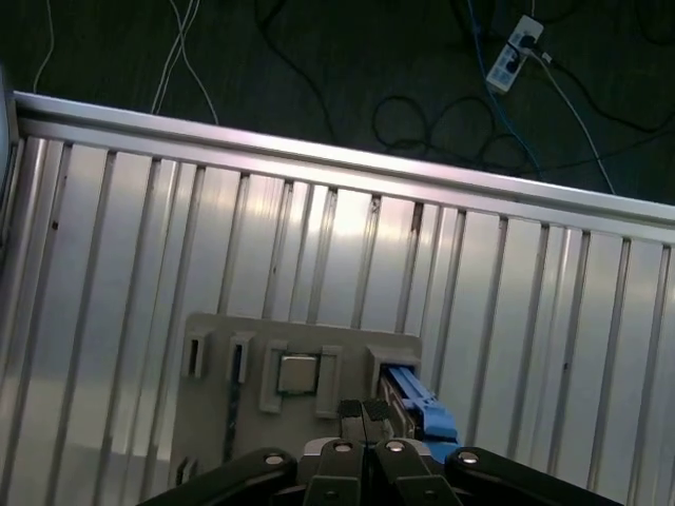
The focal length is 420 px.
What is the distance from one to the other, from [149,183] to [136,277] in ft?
0.279

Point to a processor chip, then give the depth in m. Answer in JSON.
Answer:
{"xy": [297, 373], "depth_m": 0.356}

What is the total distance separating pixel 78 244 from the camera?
36.9 cm

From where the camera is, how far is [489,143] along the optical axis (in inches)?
48.71

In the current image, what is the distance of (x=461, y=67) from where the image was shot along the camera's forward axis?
1236 mm

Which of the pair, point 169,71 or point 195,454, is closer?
point 195,454

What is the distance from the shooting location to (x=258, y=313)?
0.373 metres

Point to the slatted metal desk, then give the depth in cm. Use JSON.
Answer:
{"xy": [506, 316], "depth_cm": 38.3}

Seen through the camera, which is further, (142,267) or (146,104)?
(146,104)

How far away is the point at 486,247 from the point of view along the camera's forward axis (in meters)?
0.384

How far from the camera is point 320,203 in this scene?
37.9 centimetres

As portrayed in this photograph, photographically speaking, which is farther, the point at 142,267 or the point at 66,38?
the point at 66,38

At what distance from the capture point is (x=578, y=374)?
384 millimetres

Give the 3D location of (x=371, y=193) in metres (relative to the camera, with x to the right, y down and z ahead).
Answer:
(0.033, -0.059, 0.383)

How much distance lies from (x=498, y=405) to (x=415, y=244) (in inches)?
6.53

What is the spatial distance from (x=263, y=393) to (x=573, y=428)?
0.285 meters

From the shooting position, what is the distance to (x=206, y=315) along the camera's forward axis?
0.363 m

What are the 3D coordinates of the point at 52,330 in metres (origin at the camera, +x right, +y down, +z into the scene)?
(-0.249, 0.064, 0.365)

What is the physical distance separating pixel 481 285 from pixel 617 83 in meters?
1.273

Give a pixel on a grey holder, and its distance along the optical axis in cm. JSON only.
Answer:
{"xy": [316, 329], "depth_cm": 36.7}
